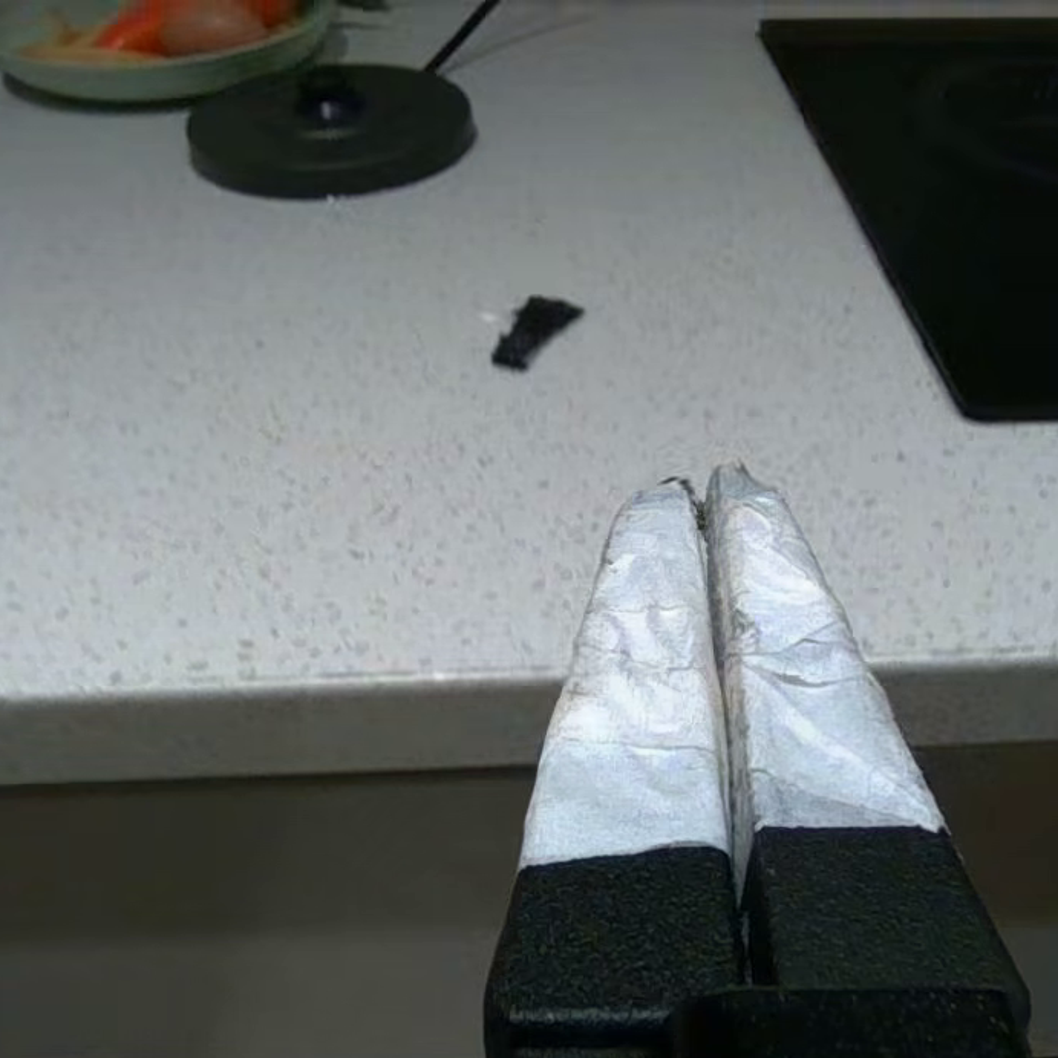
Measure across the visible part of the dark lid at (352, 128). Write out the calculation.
Real span ≈ 13.4 cm
Edges: (189, 143), (470, 118)
Apparent span = √((470 − 189)² + (143 − 118)²) = 282 px
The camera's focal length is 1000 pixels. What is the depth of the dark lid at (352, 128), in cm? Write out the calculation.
Depth = focal length × real span / apparent span = 1000 × 13.4 / 282 = 47.5 cm
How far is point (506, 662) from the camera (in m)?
0.262
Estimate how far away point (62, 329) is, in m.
0.373
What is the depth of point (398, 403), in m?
0.342
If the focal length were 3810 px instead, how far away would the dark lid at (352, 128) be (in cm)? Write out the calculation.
Depth = focal length × real span / apparent span = 3810 × 13.4 / 282 = 181.0 cm
